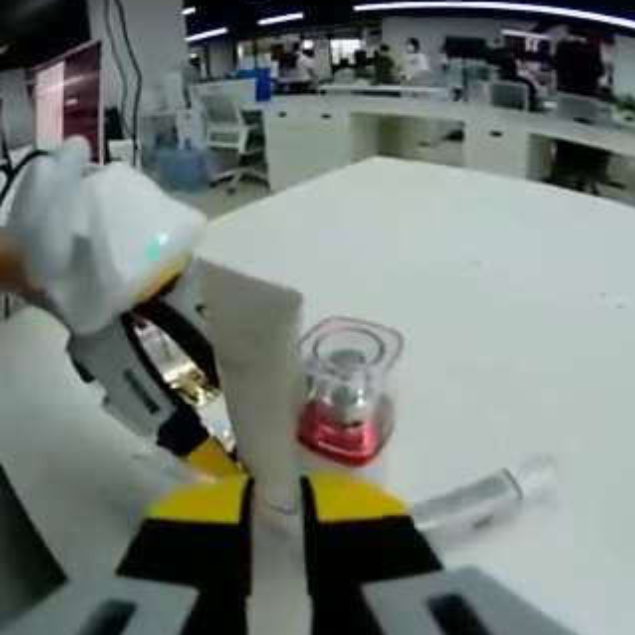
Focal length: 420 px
**Question:** Before the grasp: does the upright jar seen at <347, 393> fit within a 5 cm grip aperture? Return a boolean.
**Answer:** true

**Question:** Estimate the distance from the camera to the white table seen at <606, 333>. Measure in cm.
**Answer:** 38.1 cm

**Question:** Range to the upright jar seen at <347, 393>, in cm?
**Answer:** 16.0 cm

